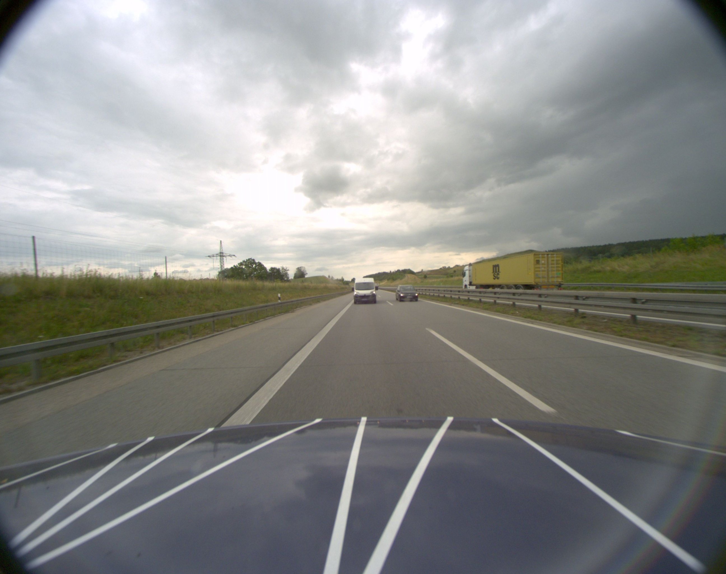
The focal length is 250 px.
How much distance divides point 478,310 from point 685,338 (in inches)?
362

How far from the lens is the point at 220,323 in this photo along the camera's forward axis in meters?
11.6

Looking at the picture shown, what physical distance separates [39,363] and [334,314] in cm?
1160

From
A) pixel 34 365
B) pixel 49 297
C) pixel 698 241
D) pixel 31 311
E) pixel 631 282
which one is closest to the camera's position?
pixel 34 365

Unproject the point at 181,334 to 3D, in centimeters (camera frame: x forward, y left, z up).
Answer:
(878, 631, -154)

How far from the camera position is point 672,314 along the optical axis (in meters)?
6.18

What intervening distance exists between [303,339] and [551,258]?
19667 millimetres

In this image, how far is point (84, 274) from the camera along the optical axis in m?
9.15

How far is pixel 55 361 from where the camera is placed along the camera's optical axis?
4796mm

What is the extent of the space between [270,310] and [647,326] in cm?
1613

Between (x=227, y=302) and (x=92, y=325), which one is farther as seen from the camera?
(x=227, y=302)

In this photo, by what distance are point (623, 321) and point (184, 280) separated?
20.0 m

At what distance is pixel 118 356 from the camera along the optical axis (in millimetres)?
6530

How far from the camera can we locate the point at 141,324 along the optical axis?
28.2ft

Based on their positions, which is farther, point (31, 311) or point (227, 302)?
point (227, 302)

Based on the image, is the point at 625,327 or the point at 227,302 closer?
the point at 625,327

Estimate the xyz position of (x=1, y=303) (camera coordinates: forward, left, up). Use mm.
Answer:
(6389, 9103, -352)

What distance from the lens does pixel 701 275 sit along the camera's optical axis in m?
19.2

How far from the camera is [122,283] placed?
10.0 m

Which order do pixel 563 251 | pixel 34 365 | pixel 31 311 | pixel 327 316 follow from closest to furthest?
pixel 34 365, pixel 31 311, pixel 327 316, pixel 563 251

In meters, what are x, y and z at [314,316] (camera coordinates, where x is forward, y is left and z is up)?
(15.22, 2.98, -1.55)

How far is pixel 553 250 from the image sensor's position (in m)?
18.7

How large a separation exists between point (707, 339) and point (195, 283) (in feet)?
64.5
